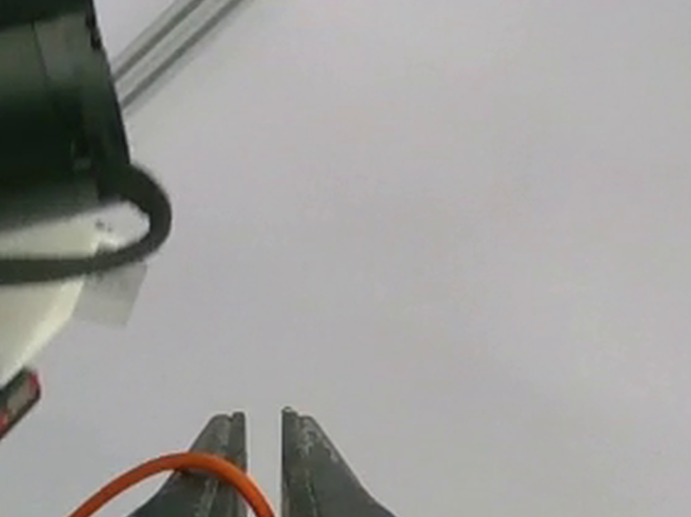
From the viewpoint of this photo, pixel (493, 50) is 68 cm away.
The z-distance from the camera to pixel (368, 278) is 67 cm.
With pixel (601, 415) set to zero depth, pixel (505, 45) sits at 9 cm.
